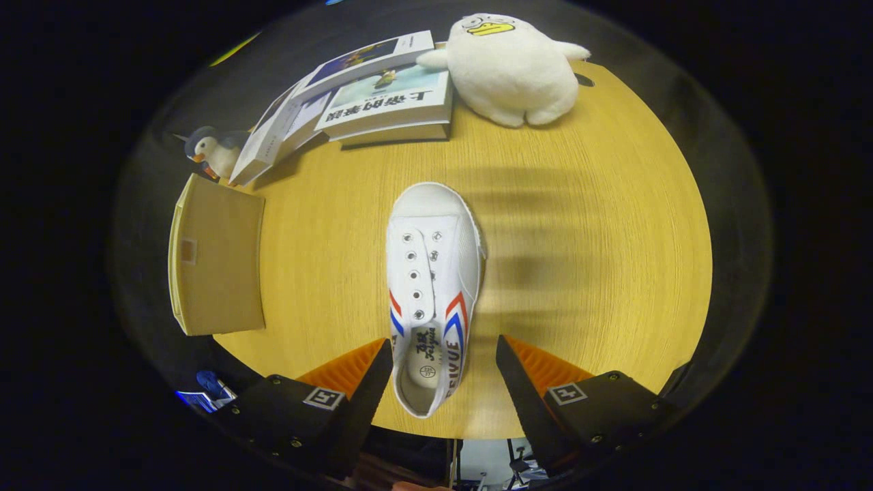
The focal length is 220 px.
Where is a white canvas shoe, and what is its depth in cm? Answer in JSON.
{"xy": [431, 286], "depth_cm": 17.6}
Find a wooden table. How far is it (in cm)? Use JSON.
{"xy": [600, 259], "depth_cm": 20.0}
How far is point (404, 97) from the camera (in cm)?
18.5
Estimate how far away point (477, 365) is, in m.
0.214
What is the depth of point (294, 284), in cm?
27.5
